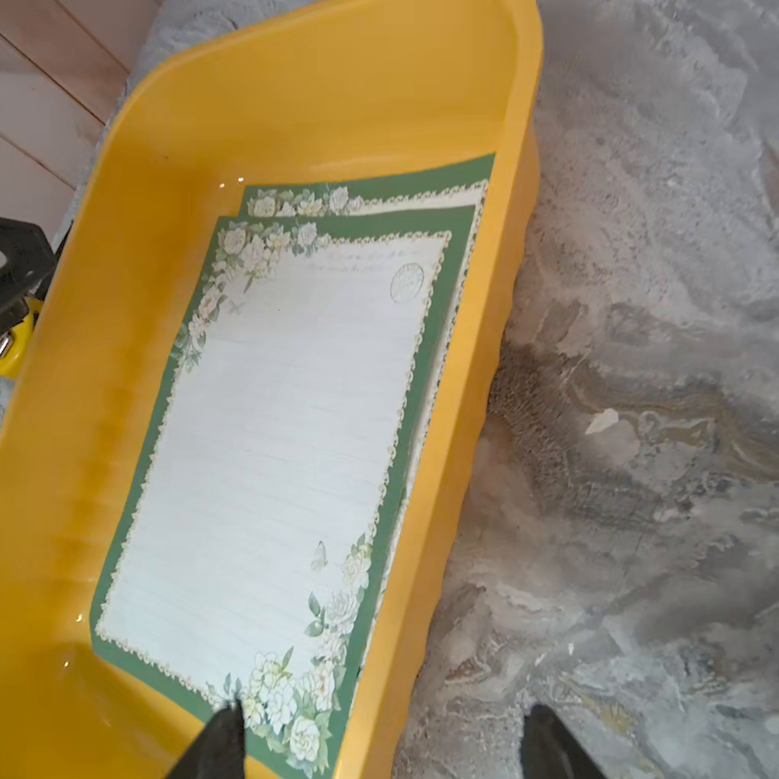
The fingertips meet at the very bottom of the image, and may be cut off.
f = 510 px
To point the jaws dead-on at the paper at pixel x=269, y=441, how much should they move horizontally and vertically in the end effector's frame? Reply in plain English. The alignment correction needed for the paper at pixel x=269, y=441 in gripper coordinates is 6.3 cm left and 2.7 cm down.
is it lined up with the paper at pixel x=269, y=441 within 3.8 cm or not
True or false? false
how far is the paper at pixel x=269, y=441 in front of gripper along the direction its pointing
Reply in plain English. To be level with the paper at pixel x=269, y=441, the gripper must still advance 17.4 cm.
